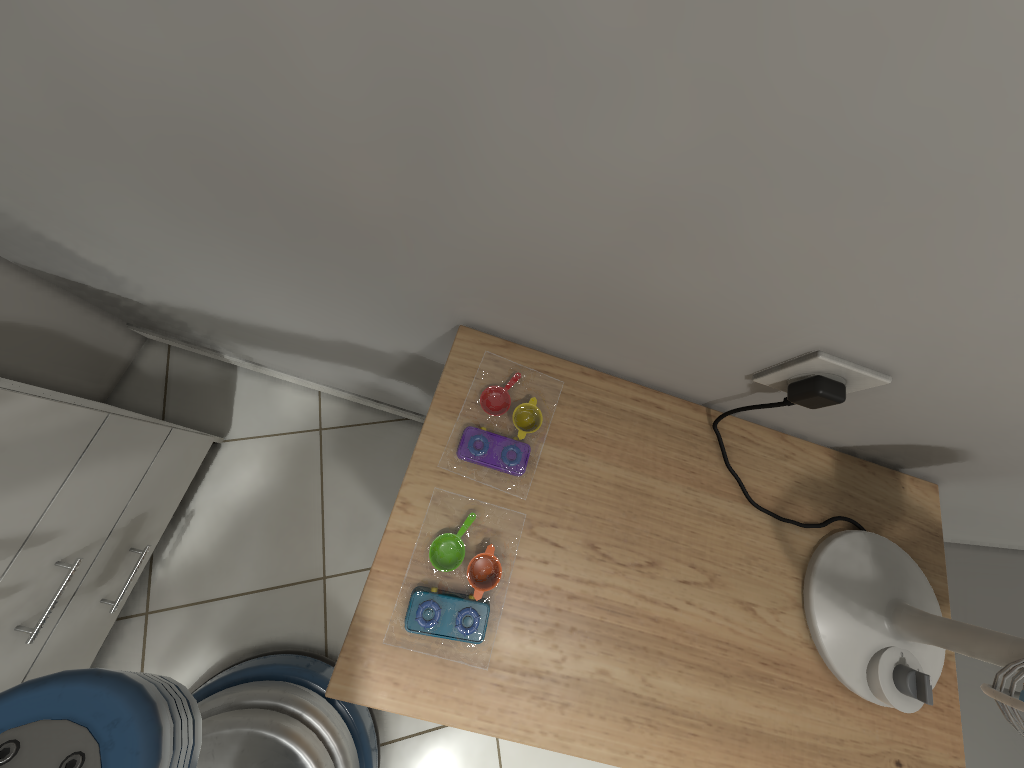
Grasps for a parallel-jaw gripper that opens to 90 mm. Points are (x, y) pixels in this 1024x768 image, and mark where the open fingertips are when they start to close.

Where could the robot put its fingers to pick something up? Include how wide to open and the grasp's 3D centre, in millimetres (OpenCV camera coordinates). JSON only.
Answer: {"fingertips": [[513, 402], [545, 427]], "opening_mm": 55, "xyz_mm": [23, 42, 492]}

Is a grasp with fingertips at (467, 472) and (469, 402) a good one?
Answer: Yes

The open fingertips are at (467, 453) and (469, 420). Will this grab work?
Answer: No

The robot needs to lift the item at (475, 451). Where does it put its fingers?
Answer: [[487, 480], [504, 426]]

